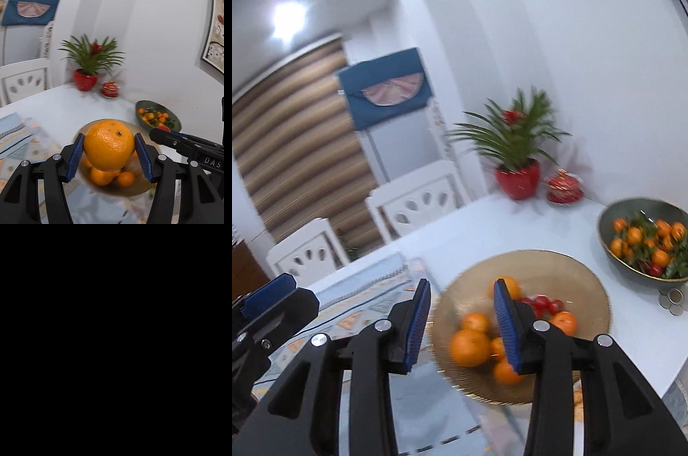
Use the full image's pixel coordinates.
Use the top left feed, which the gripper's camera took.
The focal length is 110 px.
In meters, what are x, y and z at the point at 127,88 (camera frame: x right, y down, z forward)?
(0.097, -0.149, 0.708)

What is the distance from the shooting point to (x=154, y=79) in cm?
60.4

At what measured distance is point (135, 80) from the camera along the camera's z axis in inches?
26.03

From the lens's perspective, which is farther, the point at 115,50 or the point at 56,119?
the point at 115,50

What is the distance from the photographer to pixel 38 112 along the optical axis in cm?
41.7

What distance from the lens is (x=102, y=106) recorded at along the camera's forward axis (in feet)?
1.980

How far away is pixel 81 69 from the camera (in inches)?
26.74

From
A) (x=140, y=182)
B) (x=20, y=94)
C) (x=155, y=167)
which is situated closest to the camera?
(x=155, y=167)

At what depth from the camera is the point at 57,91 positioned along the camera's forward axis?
0.601 meters

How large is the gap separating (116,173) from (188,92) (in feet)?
1.841

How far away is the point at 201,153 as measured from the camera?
0.082 meters

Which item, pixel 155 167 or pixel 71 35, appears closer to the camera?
pixel 155 167

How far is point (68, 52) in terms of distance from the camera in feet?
1.892

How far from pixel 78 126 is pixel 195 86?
2.073 ft

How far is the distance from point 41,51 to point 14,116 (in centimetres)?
56.0

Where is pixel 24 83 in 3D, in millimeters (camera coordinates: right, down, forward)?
(-505, -161, 501)

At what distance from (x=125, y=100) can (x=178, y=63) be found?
0.405 metres
